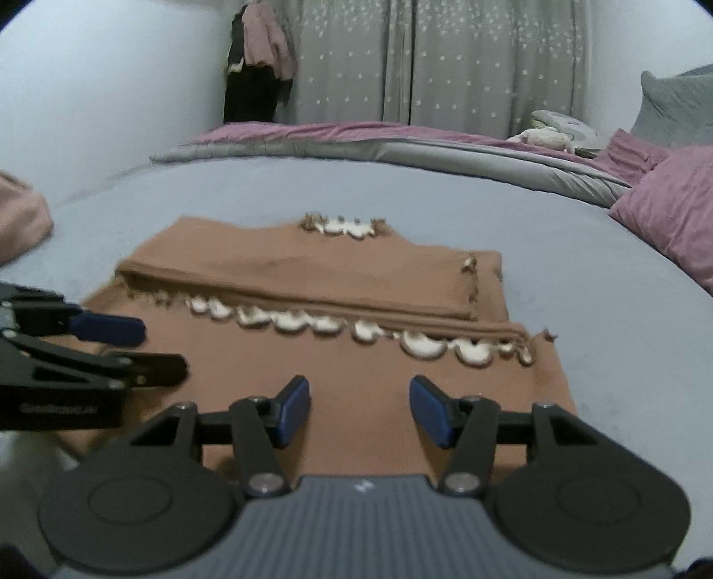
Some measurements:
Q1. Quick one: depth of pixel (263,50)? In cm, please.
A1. Approximately 176.0 cm.

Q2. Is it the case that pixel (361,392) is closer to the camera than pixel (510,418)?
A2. Nope.

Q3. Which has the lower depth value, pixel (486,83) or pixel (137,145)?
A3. Pixel (137,145).

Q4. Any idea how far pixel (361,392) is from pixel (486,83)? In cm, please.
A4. Approximately 232.5 cm.

